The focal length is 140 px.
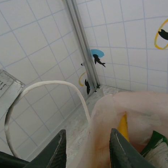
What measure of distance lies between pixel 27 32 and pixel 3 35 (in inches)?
2.93

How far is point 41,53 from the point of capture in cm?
50.6

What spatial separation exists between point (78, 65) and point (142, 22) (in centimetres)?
32.0

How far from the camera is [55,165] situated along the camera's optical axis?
0.214 feet

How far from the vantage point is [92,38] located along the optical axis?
59.6 centimetres

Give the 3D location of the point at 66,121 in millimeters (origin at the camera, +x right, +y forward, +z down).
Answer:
(-71, 575, 152)

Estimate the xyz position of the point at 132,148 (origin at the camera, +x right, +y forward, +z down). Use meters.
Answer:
(0.023, 0.066, 0.031)

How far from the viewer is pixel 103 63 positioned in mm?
639

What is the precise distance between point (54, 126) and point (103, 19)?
47.6 centimetres

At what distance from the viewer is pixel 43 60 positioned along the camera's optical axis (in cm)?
51.6

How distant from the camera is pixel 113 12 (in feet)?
1.54

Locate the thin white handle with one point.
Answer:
(51,82)

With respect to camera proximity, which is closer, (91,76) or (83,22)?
(83,22)

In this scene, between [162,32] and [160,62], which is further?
[160,62]

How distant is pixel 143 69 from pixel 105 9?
0.26 meters

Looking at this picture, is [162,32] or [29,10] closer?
[162,32]

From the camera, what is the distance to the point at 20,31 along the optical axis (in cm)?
44.0

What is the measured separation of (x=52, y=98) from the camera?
0.58 meters
